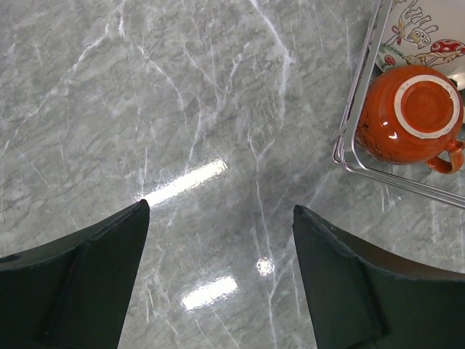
Suppose the cream mug seen at (x=423, y=34) was the goal and the gripper had been traveling to the left as the camera sees it. Has it overshot or stopped short? Answer: overshot
Turn the image a quarter turn anticlockwise: which of the orange-red mug seen at (x=412, y=113) or the cream mug seen at (x=423, y=34) is then nearer the right-hand edge? Answer: the orange-red mug
If I draw an arrow from the gripper to the orange-red mug seen at (x=412, y=113), does it point left or right? Answer: right
Should a centred tool travel towards or away from the right side of the frame to grab the orange-red mug seen at (x=412, y=113)? Answer: towards
